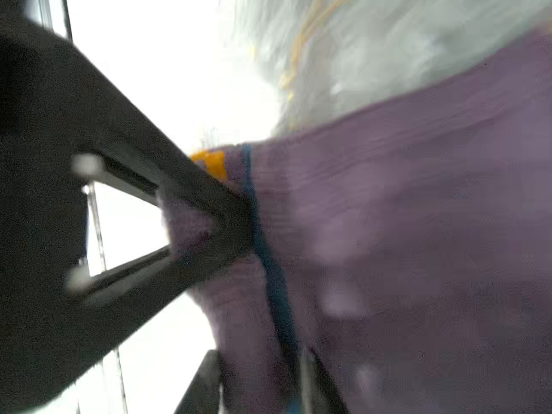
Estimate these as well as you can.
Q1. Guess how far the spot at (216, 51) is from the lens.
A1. Around 12.7 cm

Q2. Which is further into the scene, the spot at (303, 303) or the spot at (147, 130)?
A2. The spot at (303, 303)

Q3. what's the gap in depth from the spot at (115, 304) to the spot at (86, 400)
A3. Around 11.1 cm

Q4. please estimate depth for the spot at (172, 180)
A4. Around 8.3 cm

